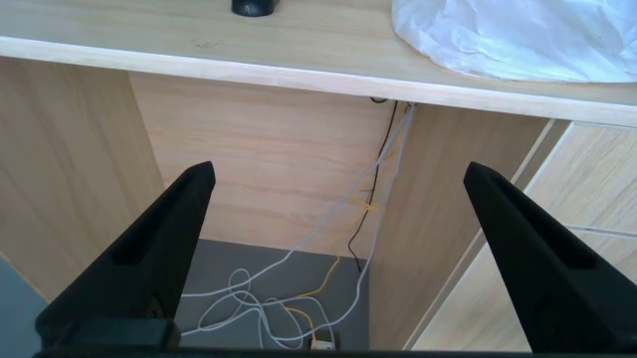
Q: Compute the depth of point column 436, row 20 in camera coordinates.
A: 29.1 centimeters
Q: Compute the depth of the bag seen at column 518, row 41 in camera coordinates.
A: 25.6 centimeters
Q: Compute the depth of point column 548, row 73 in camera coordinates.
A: 26.0 centimeters
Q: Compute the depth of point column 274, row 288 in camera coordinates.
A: 113.7 centimeters
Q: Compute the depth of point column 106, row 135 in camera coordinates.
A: 79.0 centimeters
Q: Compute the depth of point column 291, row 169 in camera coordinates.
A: 97.7 centimeters
